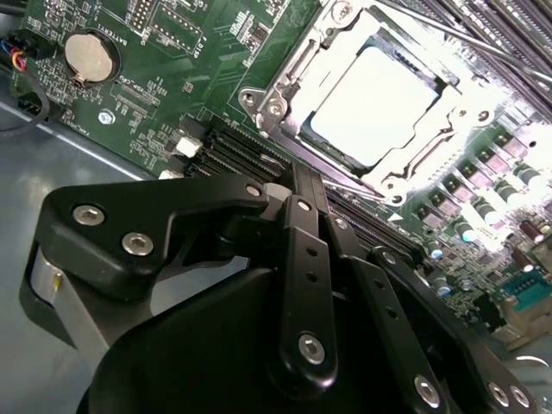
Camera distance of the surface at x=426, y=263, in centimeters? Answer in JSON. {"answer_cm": 19.5}
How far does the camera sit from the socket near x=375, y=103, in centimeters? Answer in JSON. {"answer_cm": 15.1}
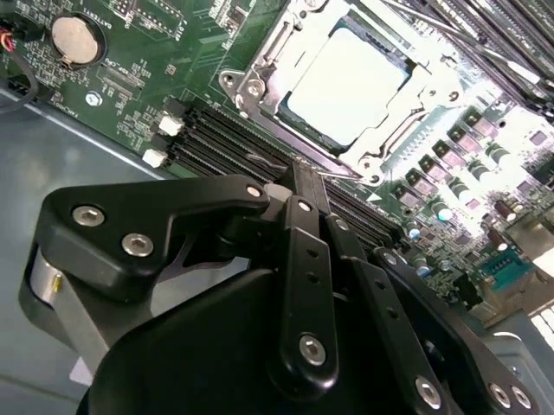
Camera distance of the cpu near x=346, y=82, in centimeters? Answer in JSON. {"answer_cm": 15.8}
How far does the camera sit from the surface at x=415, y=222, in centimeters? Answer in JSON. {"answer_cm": 20.9}
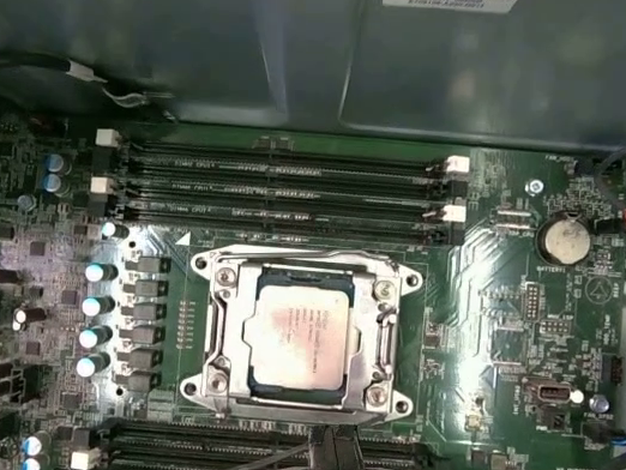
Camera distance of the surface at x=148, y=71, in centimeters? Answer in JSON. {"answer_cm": 17.6}
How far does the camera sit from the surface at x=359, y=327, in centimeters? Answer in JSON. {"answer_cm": 20.5}
